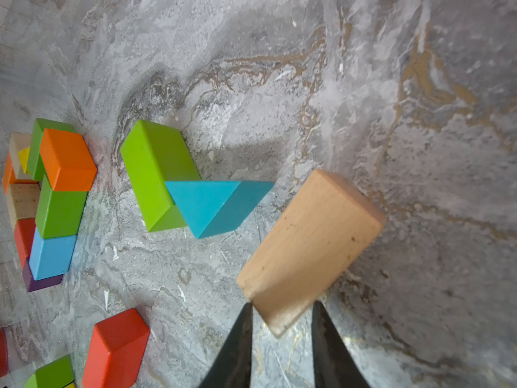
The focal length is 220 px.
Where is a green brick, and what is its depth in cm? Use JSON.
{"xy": [61, 205], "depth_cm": 23.0}
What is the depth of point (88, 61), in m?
0.243
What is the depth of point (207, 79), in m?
0.148
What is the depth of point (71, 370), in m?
0.268
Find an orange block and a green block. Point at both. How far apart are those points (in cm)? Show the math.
Orange block: at (65, 154), depth ≈ 21.9 cm
Green block: at (158, 159), depth ≈ 13.0 cm
Difference across the image ≈ 14.8 cm
Depth difference = 21.9 − 13.0 = 8.9 cm
Straight-line distance = √(difference across the image² + depth difference²) = √(14.8² + 8.9²) = 17.3 cm
